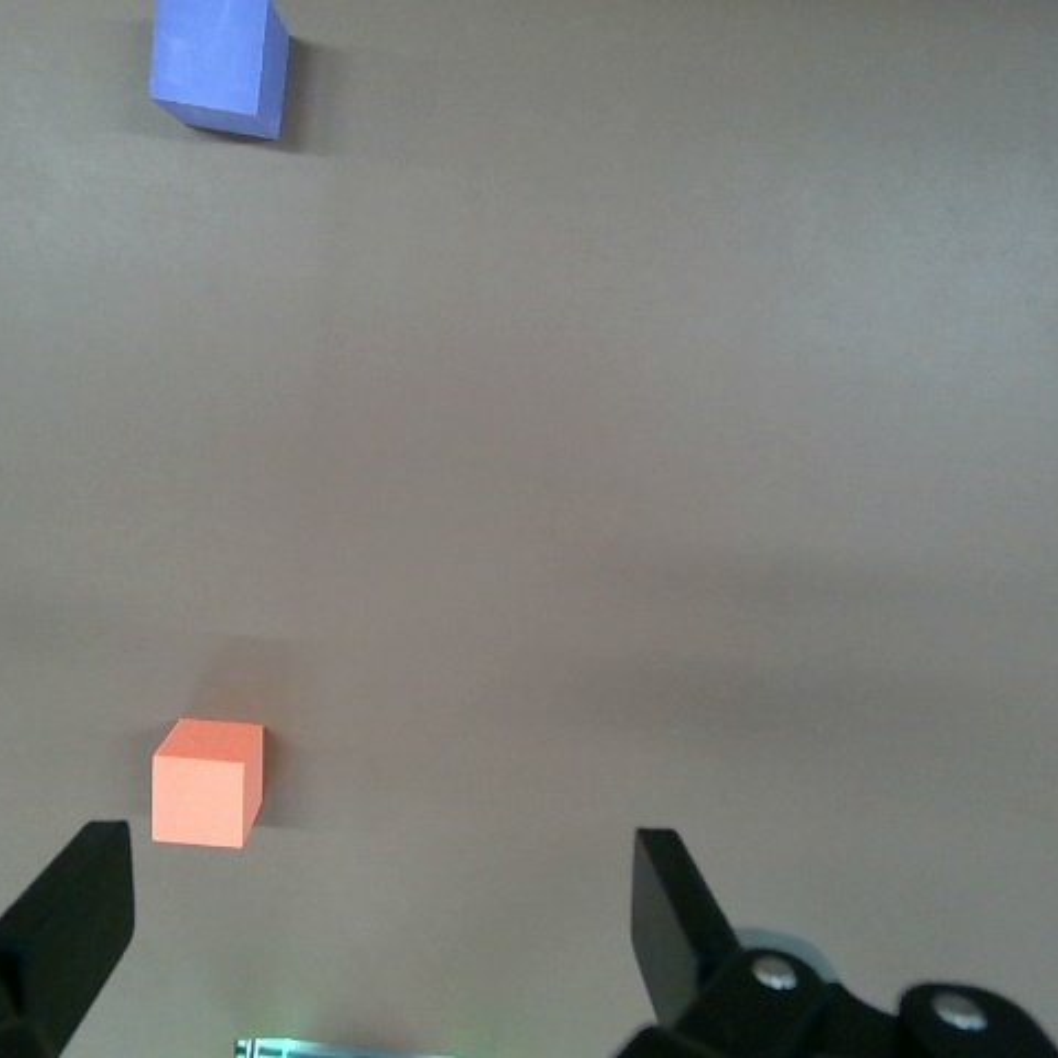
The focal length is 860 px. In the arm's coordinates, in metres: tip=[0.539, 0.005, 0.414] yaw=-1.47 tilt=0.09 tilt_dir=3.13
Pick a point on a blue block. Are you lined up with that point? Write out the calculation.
Blue block: at (217, 49)
Where the gripper would land: (429, 494)
Gap right in the picture ≈ -0.108 m
Gap up in the picture ≈ 0.256 m
Picture right, in the arm's axes = (cos(yaw), sin(yaw)) = (cos(-1.47), sin(-1.47)) = (0.101, -0.995)
Picture up, in the arm's axes = (-sin(yaw), cos(yaw)) = (0.995, 0.101)
Move = gap right × picture right + gap up × picture up = -0.108 × (0.101, -0.995) + 0.256 × (0.995, 0.101) = (0.244, 0.133) m
Target = tip + move = (0.539, 0.005) + (0.244, 0.133) = (0.783, 0.138) m
Length of the move = √(0.244² + 0.133²) = 0.278 m
Lined up (within 0.02 m)? 0.278 ≥ 0.02, so no
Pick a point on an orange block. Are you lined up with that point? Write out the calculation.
Orange block: at (208, 765)
Where the gripper would land: (429, 494)
Gap right in the picture ≈ -0.147 m
Gap up in the picture ≈ -0.169 m
Picture right, in the arm's axes = (cos(yaw), sin(yaw)) = (cos(-1.47), sin(-1.47)) = (0.101, -0.995)
Picture up, in the arm's axes = (-sin(yaw), cos(yaw)) = (0.995, 0.101)
Move = gap right × picture right + gap up × picture up = -0.147 × (0.101, -0.995) + (-0.169) × (0.995, 0.101) = (-0.183, 0.129) m
Target = tip + move = (0.539, 0.005) + (-0.183, 0.129) = (0.356, 0.134) m
Length of the move = √((-0.183)² + 0.129²) = 0.224 m
Lined up (within 0.02 m)? 0.224 ≥ 0.02, so no
